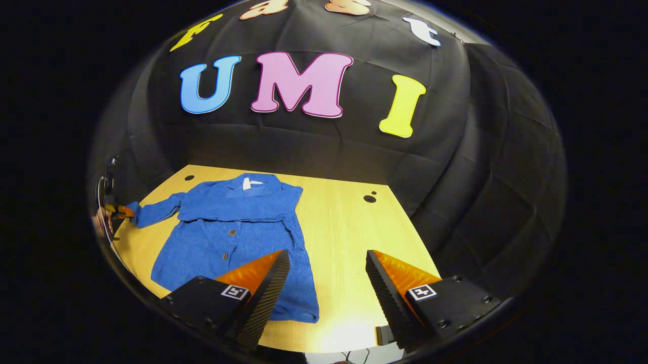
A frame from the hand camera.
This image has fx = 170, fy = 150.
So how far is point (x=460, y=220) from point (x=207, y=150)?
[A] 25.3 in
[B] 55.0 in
B
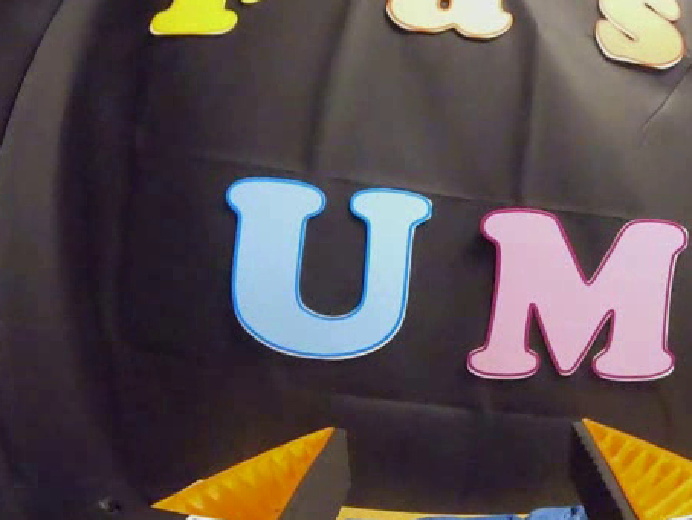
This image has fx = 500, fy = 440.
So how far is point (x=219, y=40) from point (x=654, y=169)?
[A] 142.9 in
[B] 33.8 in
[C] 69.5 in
B
